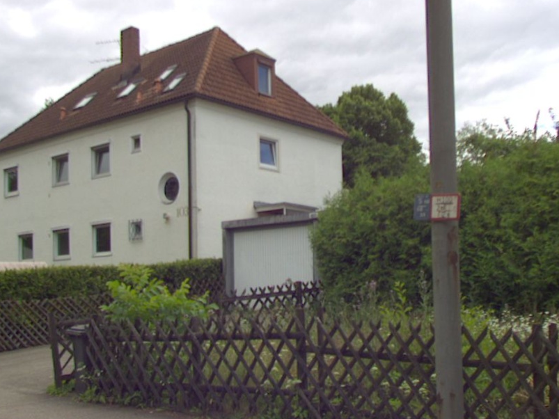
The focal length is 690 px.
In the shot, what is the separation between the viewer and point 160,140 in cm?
2327

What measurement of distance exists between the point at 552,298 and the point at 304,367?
4058mm

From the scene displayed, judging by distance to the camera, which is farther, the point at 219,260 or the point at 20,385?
the point at 219,260

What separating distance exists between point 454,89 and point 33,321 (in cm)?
1122

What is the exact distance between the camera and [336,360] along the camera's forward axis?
704 centimetres

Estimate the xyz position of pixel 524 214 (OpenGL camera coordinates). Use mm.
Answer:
(3253, -76, -9445)

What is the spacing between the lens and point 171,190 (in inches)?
959

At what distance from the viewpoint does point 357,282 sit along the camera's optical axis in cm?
1089

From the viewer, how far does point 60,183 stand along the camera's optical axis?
27.2m

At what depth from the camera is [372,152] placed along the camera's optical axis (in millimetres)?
47740

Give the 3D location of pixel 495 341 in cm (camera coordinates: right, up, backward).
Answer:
(177, -106, -574)

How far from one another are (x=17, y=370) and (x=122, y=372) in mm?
4166

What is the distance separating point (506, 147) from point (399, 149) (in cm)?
3291

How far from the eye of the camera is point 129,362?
317 inches

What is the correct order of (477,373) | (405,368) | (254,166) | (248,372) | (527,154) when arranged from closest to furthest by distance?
(477,373)
(405,368)
(248,372)
(527,154)
(254,166)

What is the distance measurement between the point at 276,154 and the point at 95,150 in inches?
265

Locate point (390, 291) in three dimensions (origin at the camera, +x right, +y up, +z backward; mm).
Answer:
(1656, -1194, -10442)

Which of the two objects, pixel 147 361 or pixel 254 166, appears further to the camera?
pixel 254 166

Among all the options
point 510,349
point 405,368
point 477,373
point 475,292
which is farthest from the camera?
point 475,292

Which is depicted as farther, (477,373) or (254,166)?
(254,166)

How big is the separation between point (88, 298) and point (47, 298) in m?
0.97

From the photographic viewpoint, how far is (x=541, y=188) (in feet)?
31.6

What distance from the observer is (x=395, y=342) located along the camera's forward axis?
23.7 feet
